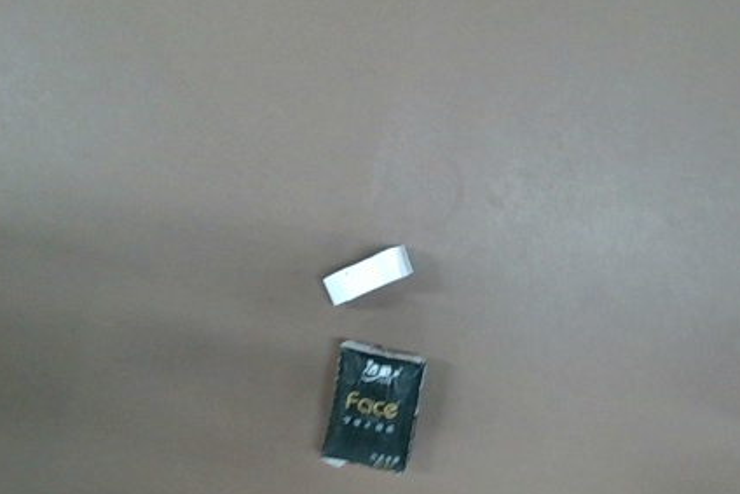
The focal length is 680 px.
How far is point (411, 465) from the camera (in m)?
0.443
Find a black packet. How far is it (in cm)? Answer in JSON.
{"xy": [372, 418], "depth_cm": 41.2}
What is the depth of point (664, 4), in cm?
40.9
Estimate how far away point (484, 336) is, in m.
0.434
